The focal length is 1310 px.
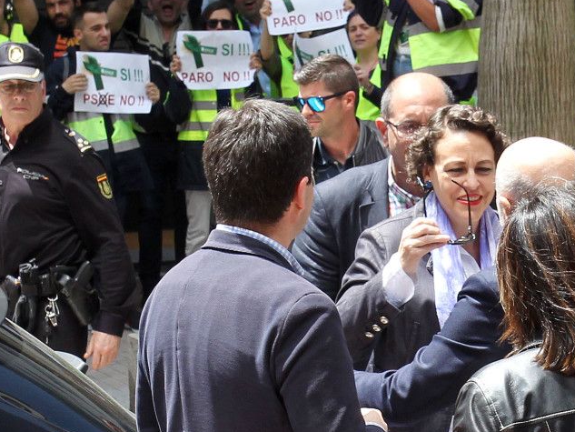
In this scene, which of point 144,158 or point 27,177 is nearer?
point 27,177

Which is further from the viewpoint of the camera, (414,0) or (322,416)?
(414,0)

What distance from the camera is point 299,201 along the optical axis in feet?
8.73

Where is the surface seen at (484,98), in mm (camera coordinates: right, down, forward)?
(919, -546, 6124)

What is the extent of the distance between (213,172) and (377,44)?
19.2 ft

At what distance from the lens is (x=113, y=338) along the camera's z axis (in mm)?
4942

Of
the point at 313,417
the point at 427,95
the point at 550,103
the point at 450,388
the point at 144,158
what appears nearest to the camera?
the point at 313,417

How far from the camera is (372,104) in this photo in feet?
25.8

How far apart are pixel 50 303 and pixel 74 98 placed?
3.32 meters

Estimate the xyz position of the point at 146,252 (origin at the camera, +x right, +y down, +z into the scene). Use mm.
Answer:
(-923, 238, 8597)

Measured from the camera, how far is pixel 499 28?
19.7ft

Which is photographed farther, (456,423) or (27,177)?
(27,177)

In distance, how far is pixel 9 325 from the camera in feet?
10.6

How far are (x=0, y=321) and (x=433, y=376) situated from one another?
103cm

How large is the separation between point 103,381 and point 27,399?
4324 millimetres

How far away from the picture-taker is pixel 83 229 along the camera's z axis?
4.93 metres

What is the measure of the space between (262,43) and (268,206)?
5907 millimetres

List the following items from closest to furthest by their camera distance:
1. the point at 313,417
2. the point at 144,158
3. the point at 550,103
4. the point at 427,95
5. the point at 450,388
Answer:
the point at 313,417, the point at 450,388, the point at 427,95, the point at 550,103, the point at 144,158

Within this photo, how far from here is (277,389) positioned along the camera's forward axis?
248cm

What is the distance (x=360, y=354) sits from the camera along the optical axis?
11.3ft

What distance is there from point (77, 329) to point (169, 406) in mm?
2482

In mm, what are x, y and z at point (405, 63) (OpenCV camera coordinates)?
(605, -782, 6727)

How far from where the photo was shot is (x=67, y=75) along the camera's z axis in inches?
320
